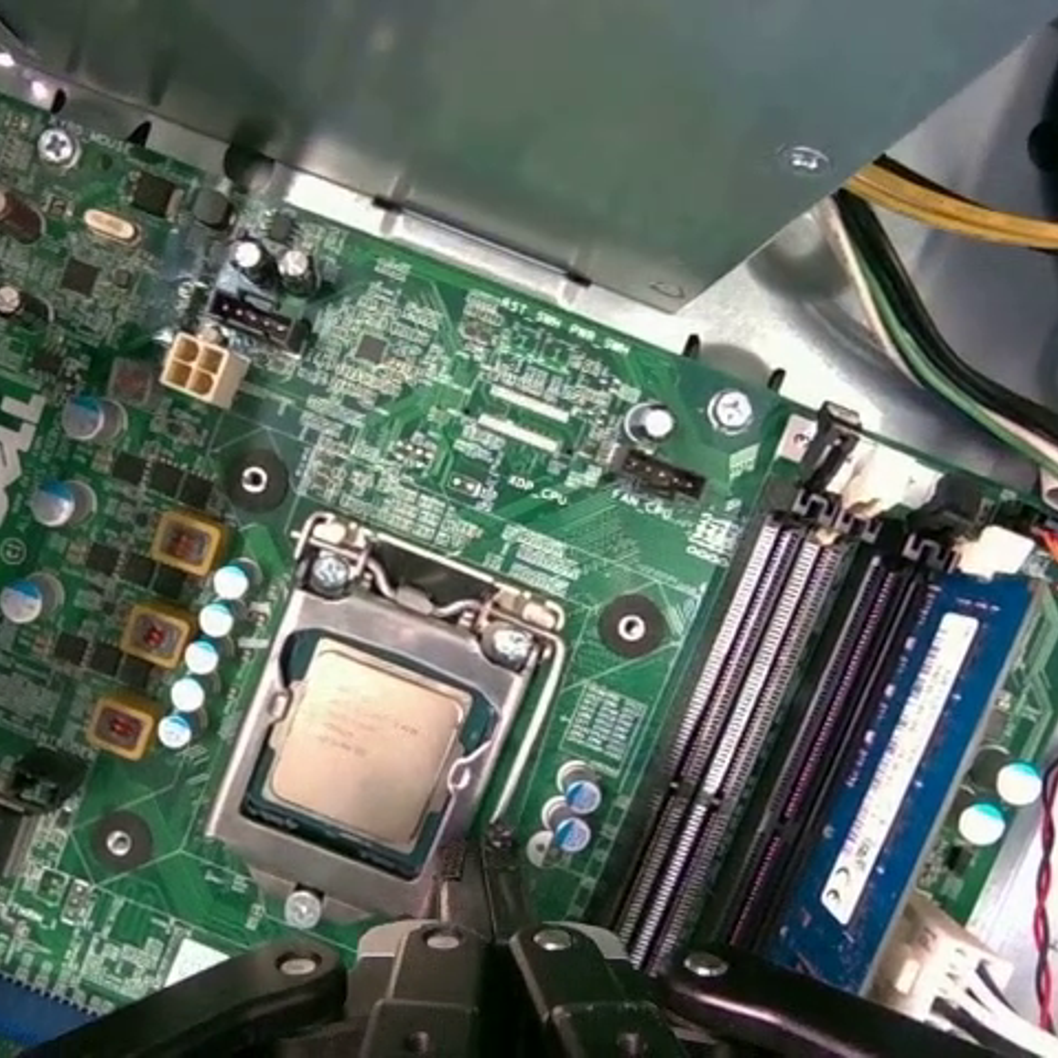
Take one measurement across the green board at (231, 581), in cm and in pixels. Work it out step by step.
Actual span ≈ 15.7 cm
Opposite edges: (72, 998), (363, 236)
Span in pixels = √((363 − 72)² + (998 − 236)²) = 816 px
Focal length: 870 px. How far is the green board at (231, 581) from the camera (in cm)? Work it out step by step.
Depth = focal length × actual span ÷ span in pixels = 870 × 15.7 ÷ 816 = 16.7 cm
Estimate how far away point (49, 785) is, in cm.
15.9
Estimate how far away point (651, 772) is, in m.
0.162
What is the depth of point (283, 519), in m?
0.163
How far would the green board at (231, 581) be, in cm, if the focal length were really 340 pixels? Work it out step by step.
Depth = focal length × actual span ÷ span in pixels = 340 × 15.7 ÷ 816 = 6.5 cm
